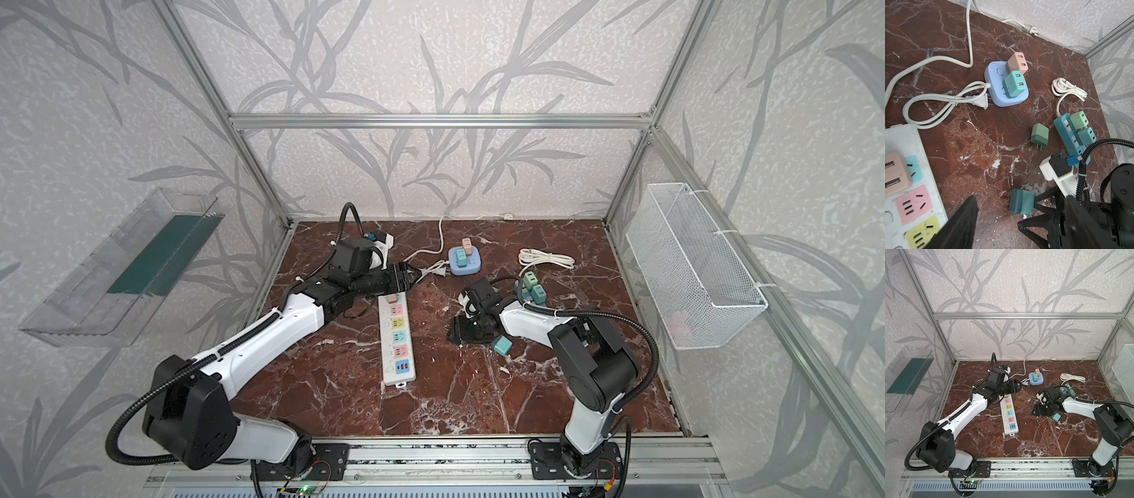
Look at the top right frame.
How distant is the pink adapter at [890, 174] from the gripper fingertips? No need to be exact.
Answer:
6 in
